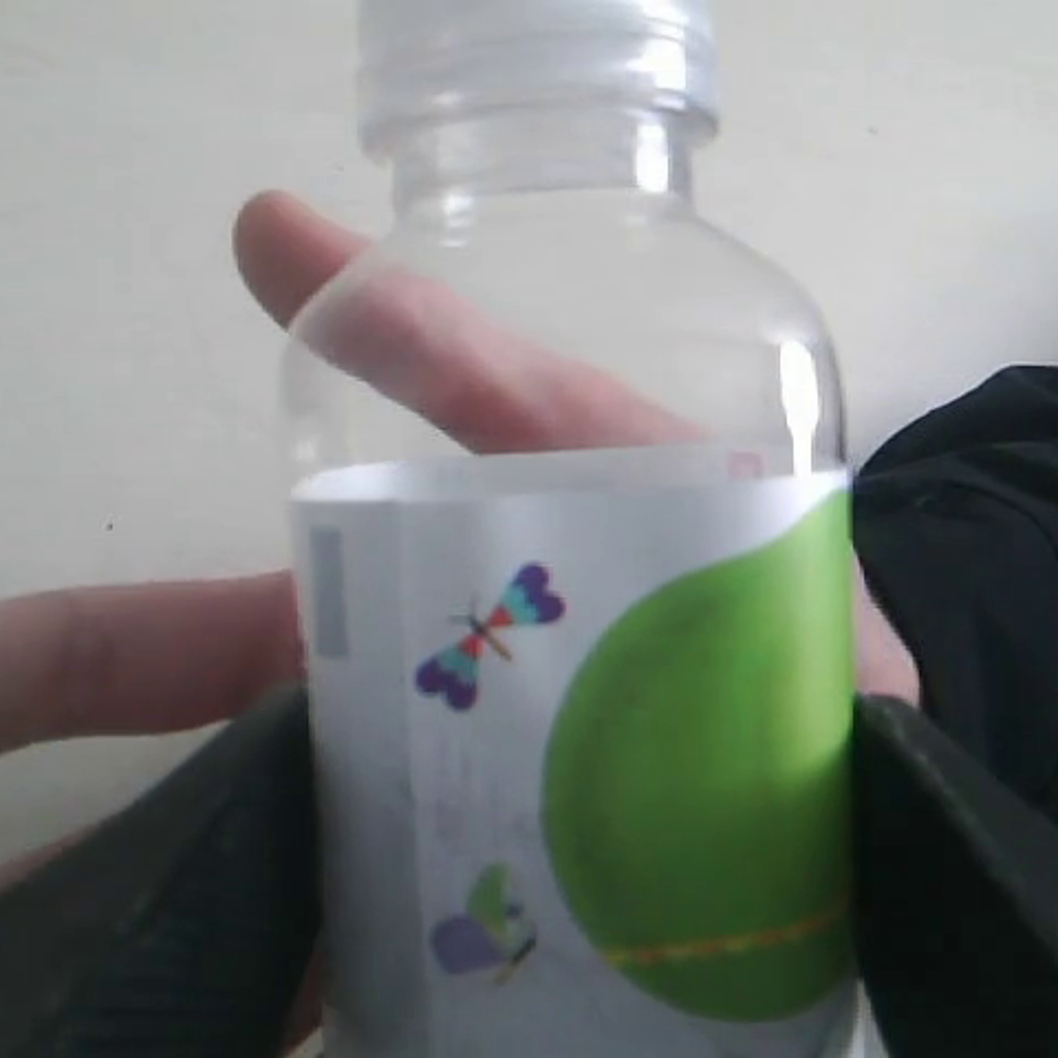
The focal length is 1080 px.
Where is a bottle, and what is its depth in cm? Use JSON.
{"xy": [578, 629], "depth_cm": 9.7}
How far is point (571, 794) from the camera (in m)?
0.098
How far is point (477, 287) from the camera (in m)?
0.107
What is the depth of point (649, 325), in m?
0.106
